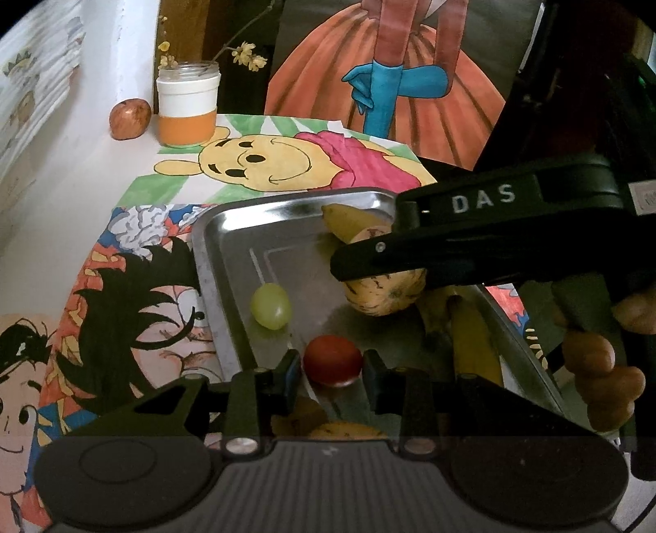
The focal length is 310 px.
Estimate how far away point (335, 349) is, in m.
0.158
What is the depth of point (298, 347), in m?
0.181
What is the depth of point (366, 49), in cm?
51.2
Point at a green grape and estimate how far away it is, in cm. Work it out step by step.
Location: (269, 302)
Endpoints: (260, 286), (281, 327)
Size in the image = sqrt((281 - 260)^2 + (327 - 286)^2) = 46 px
True size: about 2.7 cm
Distance from the camera = focal length * true size / size in the image = 310 * 2.7 / 46 = 18.2 cm
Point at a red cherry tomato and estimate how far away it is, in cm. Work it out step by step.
Location: (331, 359)
Endpoints: (327, 385), (339, 336)
Size in the image = sqrt((339 - 327)^2 + (385 - 336)^2) = 50 px
True size: about 2.7 cm
Distance from the camera = focal length * true size / size in the image = 310 * 2.7 / 50 = 16.7 cm
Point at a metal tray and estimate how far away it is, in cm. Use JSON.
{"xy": [276, 239], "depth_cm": 24.1}
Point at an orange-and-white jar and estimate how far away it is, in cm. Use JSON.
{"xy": [187, 87], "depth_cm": 27.2}
